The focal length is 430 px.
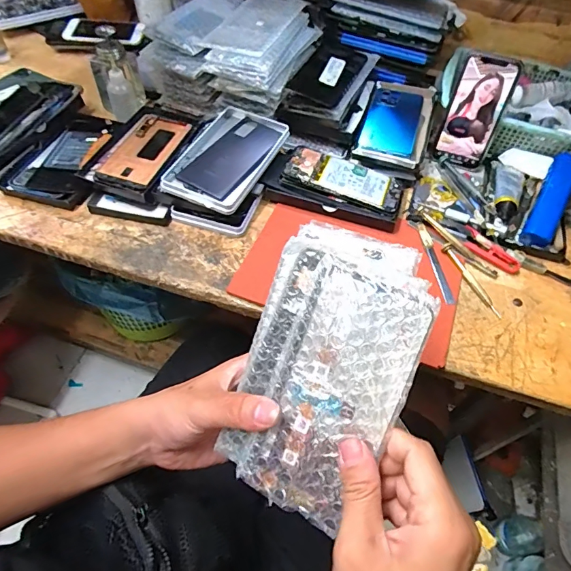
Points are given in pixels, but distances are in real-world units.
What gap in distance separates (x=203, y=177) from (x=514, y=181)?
0.434 metres

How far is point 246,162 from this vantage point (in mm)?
569

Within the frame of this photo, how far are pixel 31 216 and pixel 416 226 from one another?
494 mm

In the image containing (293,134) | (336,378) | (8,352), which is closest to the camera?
(336,378)

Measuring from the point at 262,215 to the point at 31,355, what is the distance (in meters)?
0.878

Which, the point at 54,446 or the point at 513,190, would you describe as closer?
the point at 54,446

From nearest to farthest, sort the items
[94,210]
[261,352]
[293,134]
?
[261,352] → [94,210] → [293,134]

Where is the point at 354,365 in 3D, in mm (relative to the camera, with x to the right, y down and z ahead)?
(43, 50, 268)

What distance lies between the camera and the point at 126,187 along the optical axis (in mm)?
543

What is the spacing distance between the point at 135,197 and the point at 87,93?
11.06 inches

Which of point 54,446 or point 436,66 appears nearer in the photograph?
point 54,446

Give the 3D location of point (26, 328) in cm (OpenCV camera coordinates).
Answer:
(-68.0, 11.3, 113.1)

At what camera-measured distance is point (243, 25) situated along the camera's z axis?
600 millimetres

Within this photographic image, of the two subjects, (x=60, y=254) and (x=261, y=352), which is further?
(x=60, y=254)

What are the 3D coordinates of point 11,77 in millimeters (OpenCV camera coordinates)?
(-437, -331, 689)

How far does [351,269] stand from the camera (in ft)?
0.913

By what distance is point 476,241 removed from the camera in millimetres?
547

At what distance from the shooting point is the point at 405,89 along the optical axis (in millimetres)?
683

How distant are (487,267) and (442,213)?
0.315 ft

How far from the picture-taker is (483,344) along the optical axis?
0.476 m

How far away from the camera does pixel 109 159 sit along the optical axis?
22.15 inches

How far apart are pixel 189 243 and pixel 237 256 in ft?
0.207

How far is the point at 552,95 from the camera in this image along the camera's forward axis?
2.161 ft
